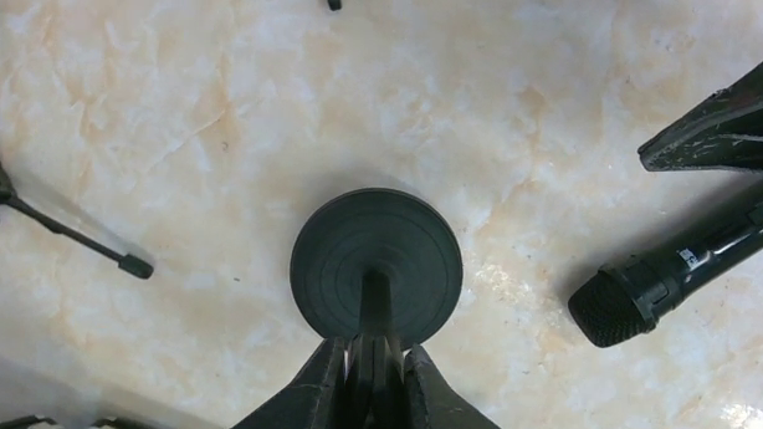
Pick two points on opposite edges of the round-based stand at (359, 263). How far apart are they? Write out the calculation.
Physical size: about 10.5 cm
Edge pixels: (292, 256), (462, 275)
Size in the image = sqrt((462 - 292)^2 + (275 - 256)^2) = 171 px
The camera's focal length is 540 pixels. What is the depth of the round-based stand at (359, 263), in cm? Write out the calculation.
Distance from the camera = focal length * physical size / size in the image = 540 * 10.5 / 171 = 33.2 cm
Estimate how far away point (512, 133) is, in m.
0.35
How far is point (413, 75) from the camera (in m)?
0.34
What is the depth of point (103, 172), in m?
0.37
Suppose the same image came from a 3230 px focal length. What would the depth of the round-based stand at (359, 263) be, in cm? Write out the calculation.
Distance from the camera = focal length * physical size / size in the image = 3230 * 10.5 / 171 = 198.3 cm
